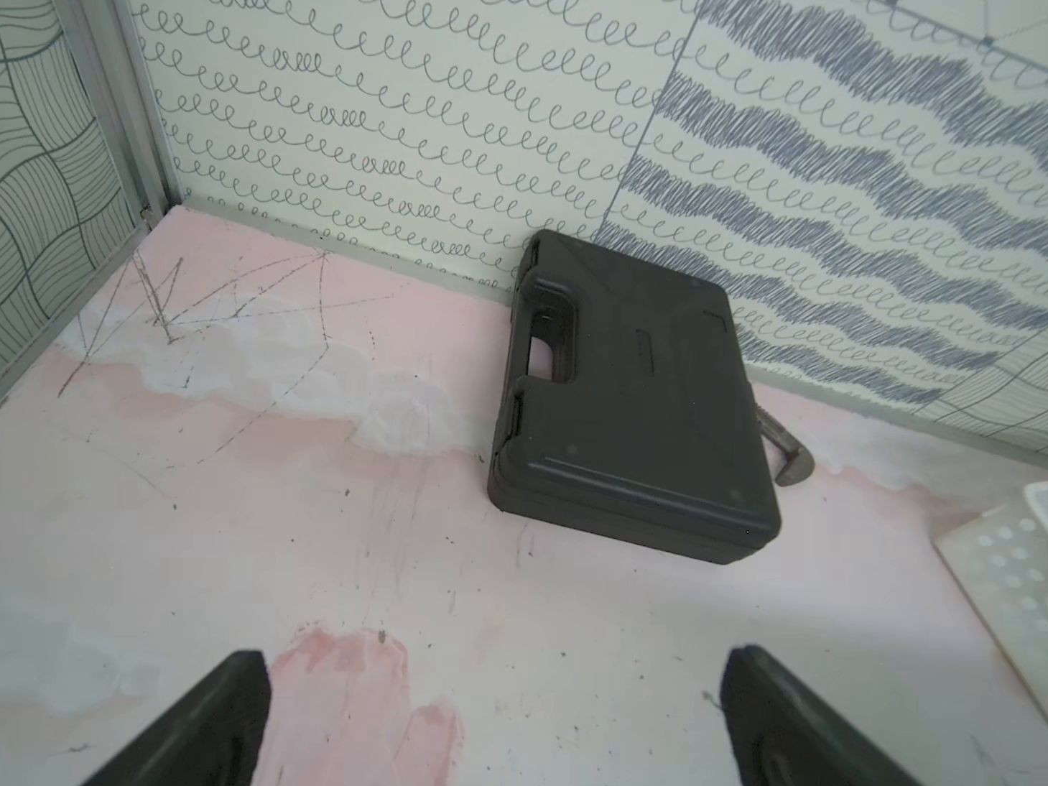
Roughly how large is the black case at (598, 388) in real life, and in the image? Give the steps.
True size ≈ 18.4 cm
Opposite edges: (506, 366), (757, 427)
Size in the image = sqrt((757 - 506)^2 + (427 - 366)^2) = 258 px
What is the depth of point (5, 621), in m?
0.236
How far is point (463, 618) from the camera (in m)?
0.290
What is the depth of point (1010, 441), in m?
0.553
